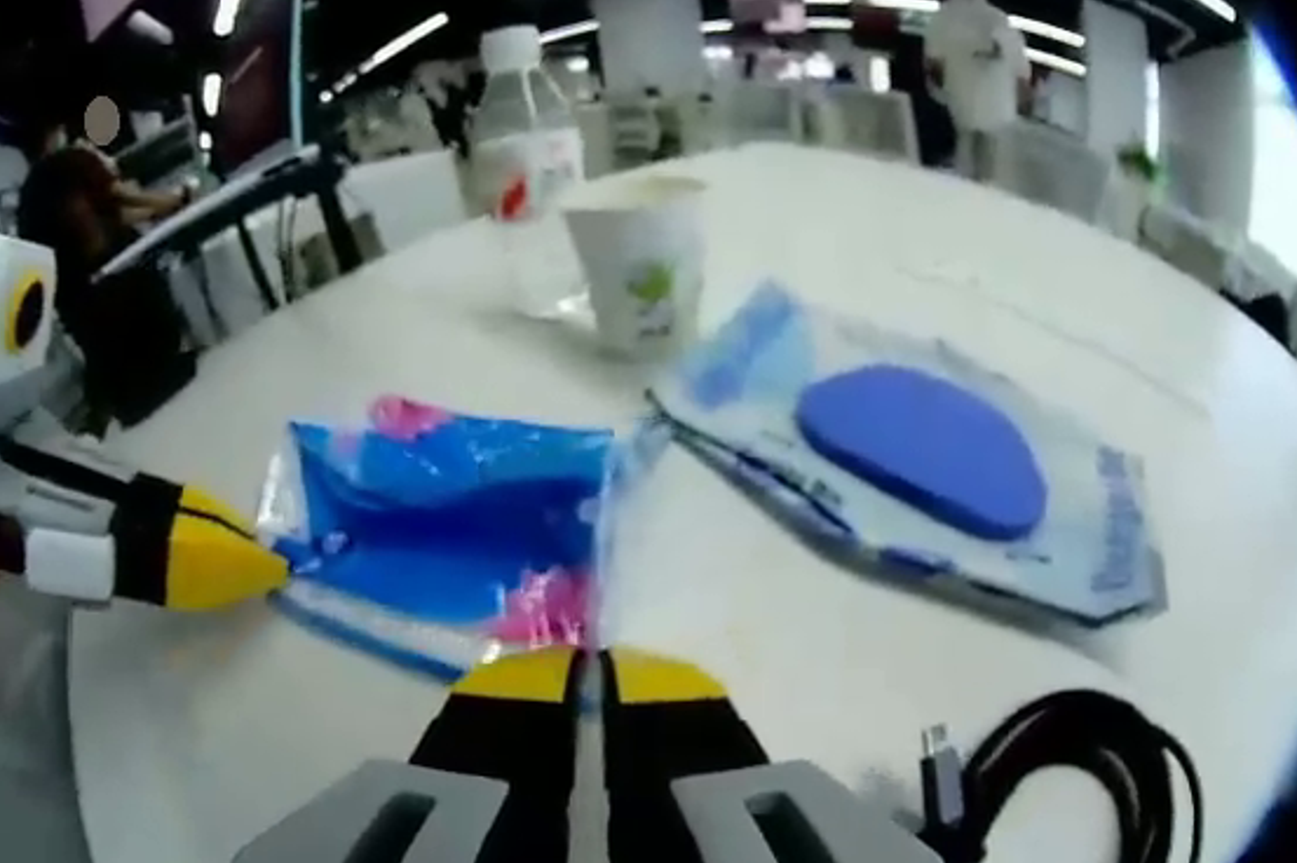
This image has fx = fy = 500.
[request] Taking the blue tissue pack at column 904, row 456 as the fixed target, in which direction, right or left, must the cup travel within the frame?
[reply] Right.
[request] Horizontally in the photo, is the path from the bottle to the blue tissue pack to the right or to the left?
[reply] Right.
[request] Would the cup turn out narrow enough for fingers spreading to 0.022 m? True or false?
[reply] False.
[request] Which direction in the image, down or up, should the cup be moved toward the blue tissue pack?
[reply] Down.
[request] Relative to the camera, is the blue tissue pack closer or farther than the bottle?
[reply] Closer.
